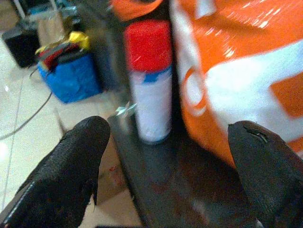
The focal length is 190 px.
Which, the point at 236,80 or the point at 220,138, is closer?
the point at 236,80

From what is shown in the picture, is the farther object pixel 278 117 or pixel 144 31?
pixel 144 31

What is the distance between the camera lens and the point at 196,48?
0.731 ft

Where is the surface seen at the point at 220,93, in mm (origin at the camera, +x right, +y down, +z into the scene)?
(75, -23, 215)

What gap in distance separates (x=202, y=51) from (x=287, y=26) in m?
0.081

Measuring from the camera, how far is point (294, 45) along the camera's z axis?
0.538 ft

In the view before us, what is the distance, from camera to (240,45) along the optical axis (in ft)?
0.591

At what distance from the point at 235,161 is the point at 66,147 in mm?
75

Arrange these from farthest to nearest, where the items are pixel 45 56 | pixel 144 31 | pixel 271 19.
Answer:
pixel 45 56 → pixel 144 31 → pixel 271 19

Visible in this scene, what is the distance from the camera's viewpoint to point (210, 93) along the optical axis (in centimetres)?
22.7

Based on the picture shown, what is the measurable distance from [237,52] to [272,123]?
0.289 ft

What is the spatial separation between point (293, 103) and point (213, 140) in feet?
0.356

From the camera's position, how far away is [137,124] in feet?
1.242

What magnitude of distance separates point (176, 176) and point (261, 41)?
214 mm

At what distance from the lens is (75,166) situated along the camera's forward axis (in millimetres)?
66

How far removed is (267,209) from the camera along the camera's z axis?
6.8 cm

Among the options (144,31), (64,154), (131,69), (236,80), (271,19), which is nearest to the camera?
(64,154)

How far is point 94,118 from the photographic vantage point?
0.298ft

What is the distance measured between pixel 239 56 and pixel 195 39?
59mm

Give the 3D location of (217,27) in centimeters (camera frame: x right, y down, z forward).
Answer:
(6.4, -8.5, 18.7)

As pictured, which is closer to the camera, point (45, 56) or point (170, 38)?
point (170, 38)

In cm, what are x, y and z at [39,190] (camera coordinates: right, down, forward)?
(-3.2, 2.1, 5.4)

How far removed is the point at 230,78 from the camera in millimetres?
199
